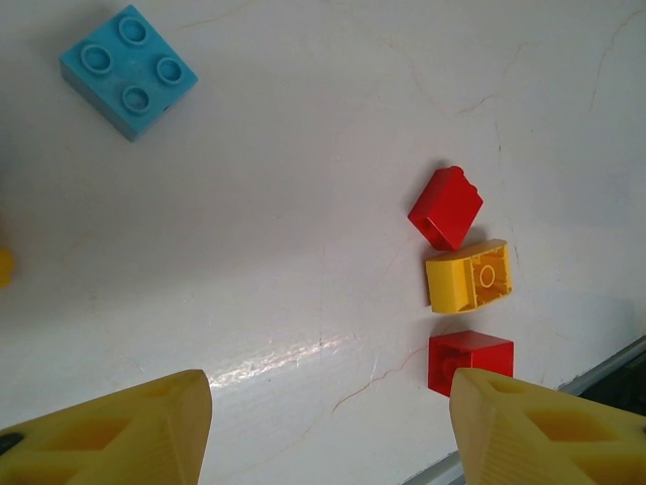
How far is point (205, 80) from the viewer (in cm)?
16.8

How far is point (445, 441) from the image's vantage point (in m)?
0.252

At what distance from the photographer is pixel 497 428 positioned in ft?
0.230

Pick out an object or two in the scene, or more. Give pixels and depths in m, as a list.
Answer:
- table (303, 253): 0.195 m
- red brick (445, 207): 0.223 m

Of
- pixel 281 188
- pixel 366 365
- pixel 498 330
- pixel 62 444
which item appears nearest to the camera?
pixel 62 444

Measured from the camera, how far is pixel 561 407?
71 mm

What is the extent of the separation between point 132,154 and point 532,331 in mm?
291

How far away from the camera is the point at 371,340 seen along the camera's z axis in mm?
218

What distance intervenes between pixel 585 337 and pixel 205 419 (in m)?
0.356

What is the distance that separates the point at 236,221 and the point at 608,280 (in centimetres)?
34.8

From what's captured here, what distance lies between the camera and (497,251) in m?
0.241

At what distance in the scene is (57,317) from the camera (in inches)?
5.64

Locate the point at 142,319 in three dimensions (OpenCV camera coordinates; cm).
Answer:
(-7.2, 3.1, 15.8)

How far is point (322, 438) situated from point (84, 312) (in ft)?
0.424

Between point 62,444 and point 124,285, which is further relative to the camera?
point 124,285

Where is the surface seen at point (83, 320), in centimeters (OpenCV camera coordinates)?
(-9.0, 3.0, 14.8)

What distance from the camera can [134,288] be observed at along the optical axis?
0.156 m

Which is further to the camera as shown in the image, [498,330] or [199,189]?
[498,330]
